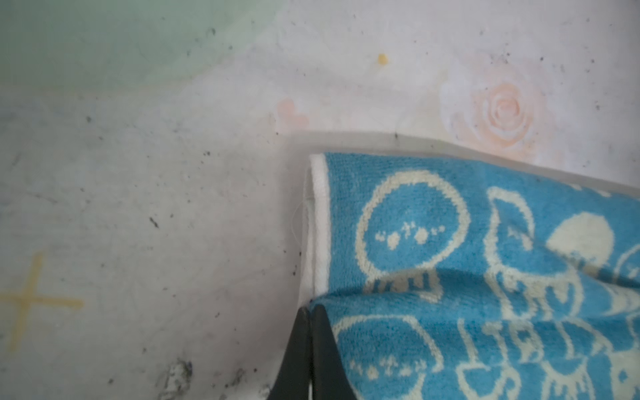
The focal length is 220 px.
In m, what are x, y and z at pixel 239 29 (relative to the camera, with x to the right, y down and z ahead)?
(-0.033, -0.070, 0.104)

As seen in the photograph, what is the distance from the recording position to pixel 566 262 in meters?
0.122

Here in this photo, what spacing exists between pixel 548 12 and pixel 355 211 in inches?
7.82

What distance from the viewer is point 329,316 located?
0.302 ft

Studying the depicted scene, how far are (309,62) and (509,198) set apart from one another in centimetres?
12.0

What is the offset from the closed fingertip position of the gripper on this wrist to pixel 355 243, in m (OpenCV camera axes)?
(0.019, -0.031, 0.003)

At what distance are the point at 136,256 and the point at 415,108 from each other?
5.82 inches

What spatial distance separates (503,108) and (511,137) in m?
0.018

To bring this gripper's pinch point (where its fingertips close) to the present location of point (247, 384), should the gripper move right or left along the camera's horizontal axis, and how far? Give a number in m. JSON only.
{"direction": "left", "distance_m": 0.027}

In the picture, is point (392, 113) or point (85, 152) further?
point (392, 113)

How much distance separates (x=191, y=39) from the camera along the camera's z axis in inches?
3.87

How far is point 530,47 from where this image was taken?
0.149 metres

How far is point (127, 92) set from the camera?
0.300ft

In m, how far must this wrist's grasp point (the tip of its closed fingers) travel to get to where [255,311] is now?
0.025

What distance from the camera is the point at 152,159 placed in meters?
0.092

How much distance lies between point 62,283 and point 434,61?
197mm

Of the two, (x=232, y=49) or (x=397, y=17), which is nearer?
(x=232, y=49)

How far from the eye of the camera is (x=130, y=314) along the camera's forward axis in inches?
3.44

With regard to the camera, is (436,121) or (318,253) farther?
(436,121)

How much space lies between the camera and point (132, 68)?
0.303ft

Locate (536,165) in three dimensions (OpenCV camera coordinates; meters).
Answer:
(0.143, -0.017, 0.143)

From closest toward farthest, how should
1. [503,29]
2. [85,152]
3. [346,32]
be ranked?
[85,152], [346,32], [503,29]

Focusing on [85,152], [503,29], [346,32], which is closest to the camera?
[85,152]

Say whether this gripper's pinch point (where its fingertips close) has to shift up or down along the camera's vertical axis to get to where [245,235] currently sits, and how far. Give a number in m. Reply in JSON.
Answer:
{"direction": "up", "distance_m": 0.034}

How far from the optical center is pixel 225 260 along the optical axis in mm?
97

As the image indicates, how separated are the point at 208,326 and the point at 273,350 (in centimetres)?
3.0

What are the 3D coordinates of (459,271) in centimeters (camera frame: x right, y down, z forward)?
(7.1, 3.5, 10.9)
